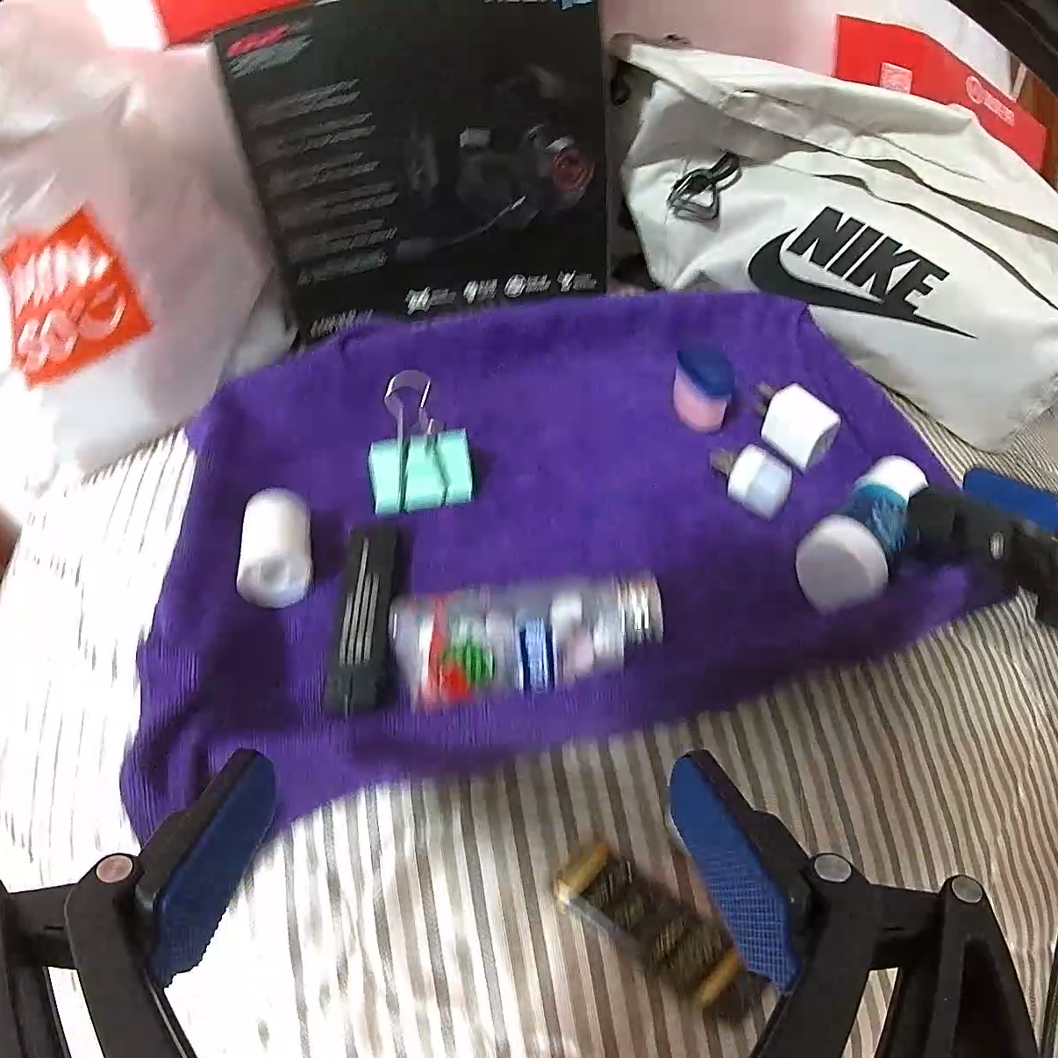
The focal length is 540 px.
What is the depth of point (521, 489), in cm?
22.4
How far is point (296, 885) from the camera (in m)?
0.156
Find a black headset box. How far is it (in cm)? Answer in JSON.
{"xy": [385, 152], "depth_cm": 21.3}
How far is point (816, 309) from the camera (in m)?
0.232
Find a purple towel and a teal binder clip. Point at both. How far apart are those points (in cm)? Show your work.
Purple towel: pixel (590, 476), depth ≈ 22.3 cm
Teal binder clip: pixel (425, 468), depth ≈ 21.7 cm
Offset across the image ≈ 7.0 cm
Depth offset = 22.3 - 21.7 = 0.6 cm
Straight-line distance = sqrt(offset across the image^2 + depth offset^2) = sqrt(7.0^2 + 0.6^2) = 7.0 cm
